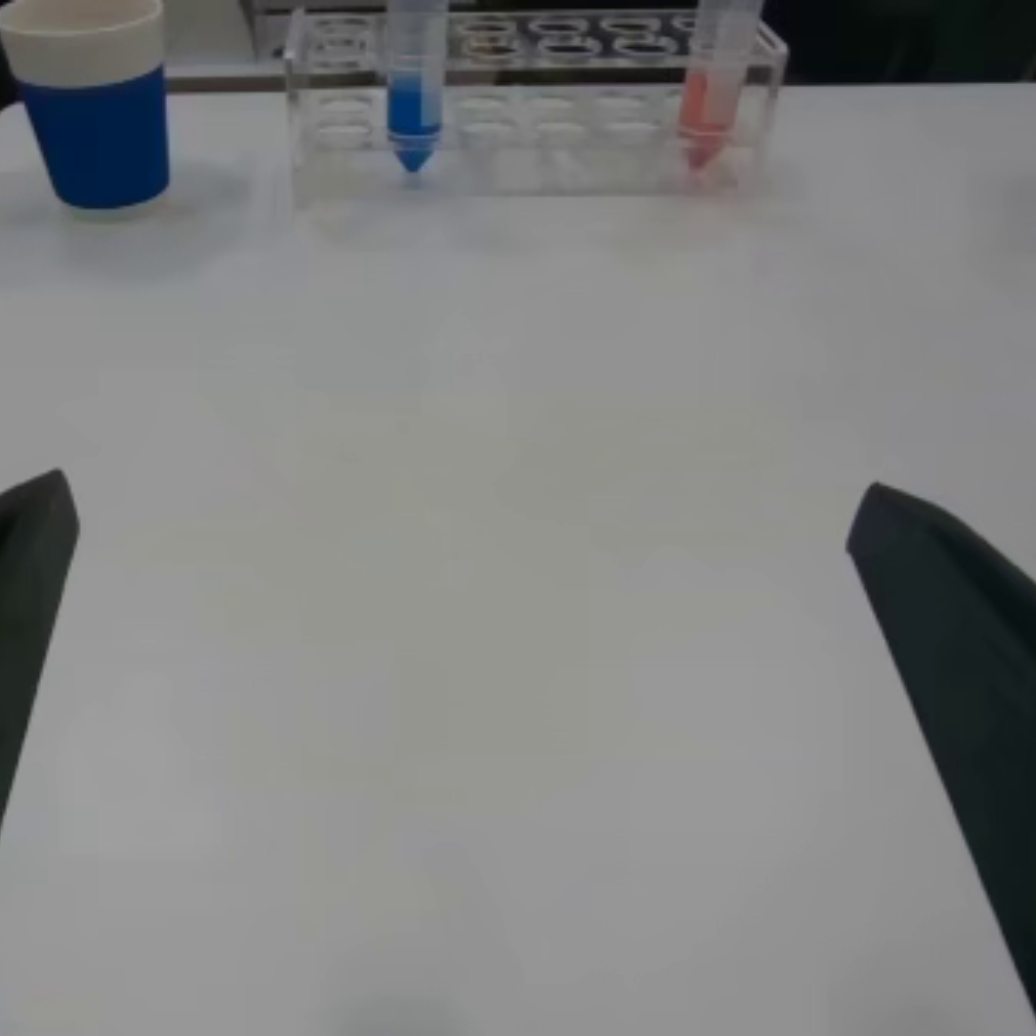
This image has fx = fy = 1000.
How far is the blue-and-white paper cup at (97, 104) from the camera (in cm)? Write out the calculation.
Real size ≈ 6.2 cm
Opposite edges: (28, 107), (163, 103)
Size in pixels = √((163 - 28)² + (107 - 103)²) = 135 px
Depth = focal length · real size / size in pixels = 1000 · 6.2 / 135 = 45.9 cm
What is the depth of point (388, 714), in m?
0.274
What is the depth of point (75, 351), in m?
0.410
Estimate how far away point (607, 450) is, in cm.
35.7
